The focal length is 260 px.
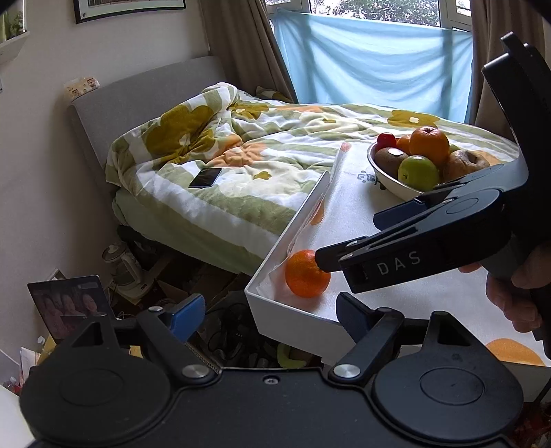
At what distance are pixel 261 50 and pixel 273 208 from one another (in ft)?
4.58

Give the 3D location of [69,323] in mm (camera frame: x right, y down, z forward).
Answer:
(-525, 221, 489)

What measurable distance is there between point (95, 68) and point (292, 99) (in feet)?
4.18

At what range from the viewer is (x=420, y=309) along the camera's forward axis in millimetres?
181

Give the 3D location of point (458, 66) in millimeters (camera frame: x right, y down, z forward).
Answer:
(1167, -1073, 992)

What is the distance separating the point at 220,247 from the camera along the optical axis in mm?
691

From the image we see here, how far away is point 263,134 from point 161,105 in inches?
21.61

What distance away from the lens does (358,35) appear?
1.16 metres

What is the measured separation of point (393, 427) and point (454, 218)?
3.42 inches

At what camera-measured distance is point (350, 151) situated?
41.5 cm

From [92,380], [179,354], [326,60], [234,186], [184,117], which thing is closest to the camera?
[92,380]

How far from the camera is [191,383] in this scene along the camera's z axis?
5.5cm

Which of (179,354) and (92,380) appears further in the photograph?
(179,354)

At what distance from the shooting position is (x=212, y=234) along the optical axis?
2.207 feet

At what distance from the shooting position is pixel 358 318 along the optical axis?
0.11 meters

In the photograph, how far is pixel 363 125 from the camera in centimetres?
102.2

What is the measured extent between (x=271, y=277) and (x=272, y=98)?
1.68 m

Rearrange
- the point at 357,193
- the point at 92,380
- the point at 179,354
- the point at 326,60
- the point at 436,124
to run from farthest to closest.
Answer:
the point at 326,60, the point at 436,124, the point at 357,193, the point at 179,354, the point at 92,380

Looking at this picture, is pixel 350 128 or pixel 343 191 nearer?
pixel 343 191

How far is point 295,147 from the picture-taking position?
0.93 meters

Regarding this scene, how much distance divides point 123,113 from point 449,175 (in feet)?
3.83

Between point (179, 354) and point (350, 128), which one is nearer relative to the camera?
point (179, 354)

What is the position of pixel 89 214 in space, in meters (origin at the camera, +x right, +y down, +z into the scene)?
(-0.805, -0.108, 0.930)
